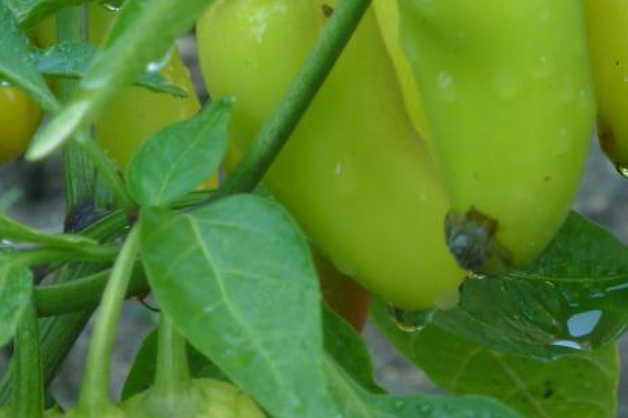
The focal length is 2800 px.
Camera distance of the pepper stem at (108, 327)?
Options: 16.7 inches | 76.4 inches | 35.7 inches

16.7 inches

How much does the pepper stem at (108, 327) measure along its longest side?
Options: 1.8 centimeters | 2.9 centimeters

2.9 centimeters

